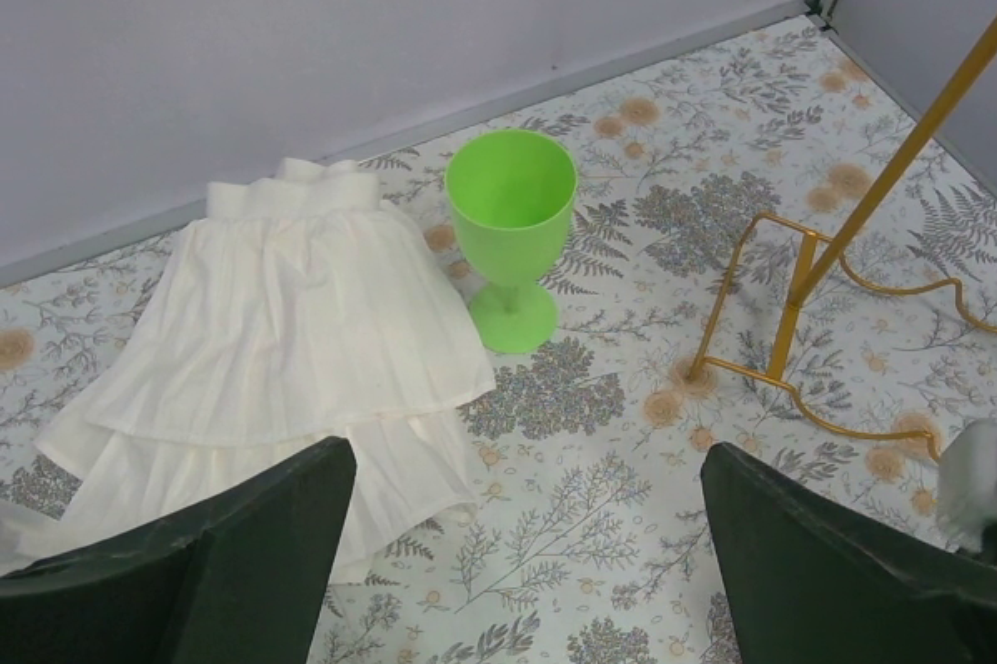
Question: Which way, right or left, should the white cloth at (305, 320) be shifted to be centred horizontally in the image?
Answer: right

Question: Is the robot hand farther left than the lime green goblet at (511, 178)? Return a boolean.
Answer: false

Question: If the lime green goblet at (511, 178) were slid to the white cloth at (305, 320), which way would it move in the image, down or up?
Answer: down

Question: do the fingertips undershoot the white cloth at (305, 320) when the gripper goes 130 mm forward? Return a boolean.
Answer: true

